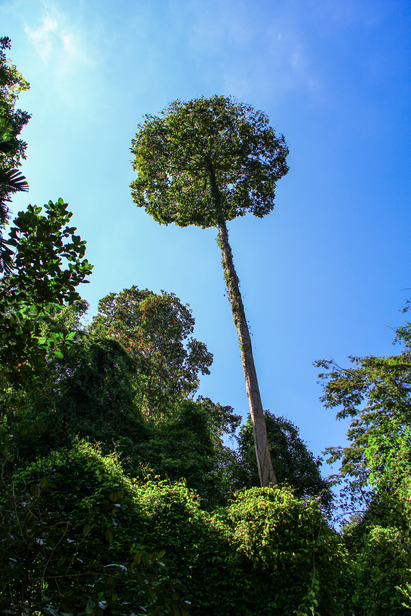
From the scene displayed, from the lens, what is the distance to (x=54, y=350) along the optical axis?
2561 millimetres

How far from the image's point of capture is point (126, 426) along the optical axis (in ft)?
36.5

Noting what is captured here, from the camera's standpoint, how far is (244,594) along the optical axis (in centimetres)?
480

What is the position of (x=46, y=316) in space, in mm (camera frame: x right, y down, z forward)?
(-6001, 313, 12555)

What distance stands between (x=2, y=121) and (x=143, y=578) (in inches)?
155

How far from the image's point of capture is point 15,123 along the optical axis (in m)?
11.5

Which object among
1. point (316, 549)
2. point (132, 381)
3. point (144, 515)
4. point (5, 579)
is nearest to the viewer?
point (5, 579)

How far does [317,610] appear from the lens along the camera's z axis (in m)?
4.42

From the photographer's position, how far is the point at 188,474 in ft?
31.6

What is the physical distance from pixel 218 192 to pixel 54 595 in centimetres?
1189

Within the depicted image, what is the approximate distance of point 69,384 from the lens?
11.1 meters

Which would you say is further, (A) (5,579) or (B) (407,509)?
(B) (407,509)

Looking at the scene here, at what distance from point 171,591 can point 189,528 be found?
4275 mm

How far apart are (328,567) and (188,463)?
17.9 feet

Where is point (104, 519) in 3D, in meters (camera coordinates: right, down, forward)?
(-0.92, 1.92, 3.00)

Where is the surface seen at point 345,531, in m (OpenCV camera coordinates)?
(3.23, 5.18, 7.70)

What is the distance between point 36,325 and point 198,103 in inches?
489

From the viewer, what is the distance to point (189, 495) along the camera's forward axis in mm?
6203

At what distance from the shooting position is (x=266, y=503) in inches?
203

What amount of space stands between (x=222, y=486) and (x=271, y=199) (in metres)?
10.6

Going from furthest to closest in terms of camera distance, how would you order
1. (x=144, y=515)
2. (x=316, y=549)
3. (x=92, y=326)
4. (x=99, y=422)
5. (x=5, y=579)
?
(x=92, y=326) → (x=99, y=422) → (x=144, y=515) → (x=316, y=549) → (x=5, y=579)

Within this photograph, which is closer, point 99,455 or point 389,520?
point 389,520

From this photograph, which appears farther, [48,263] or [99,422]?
[99,422]
